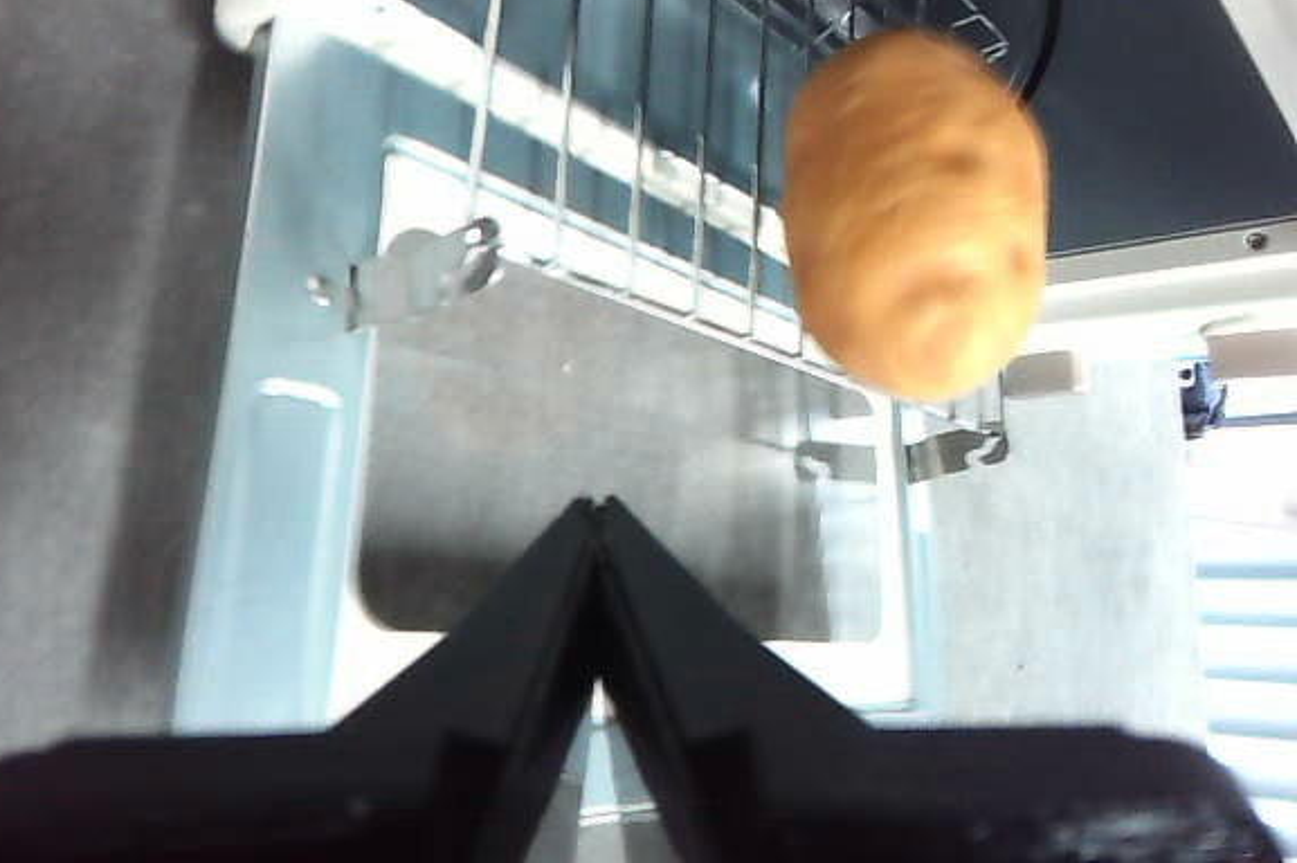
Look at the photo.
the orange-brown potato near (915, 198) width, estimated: 66 millimeters.
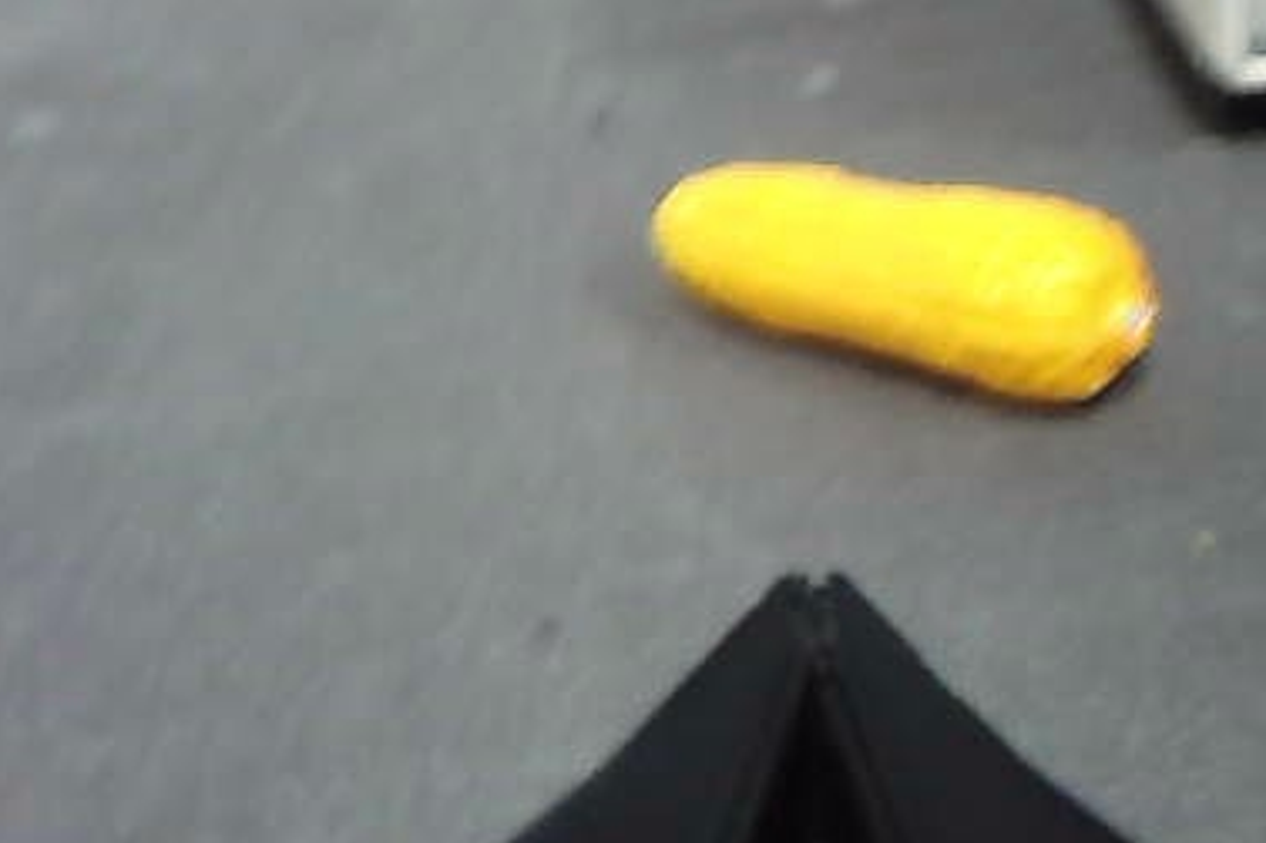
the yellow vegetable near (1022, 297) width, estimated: 41 millimeters.
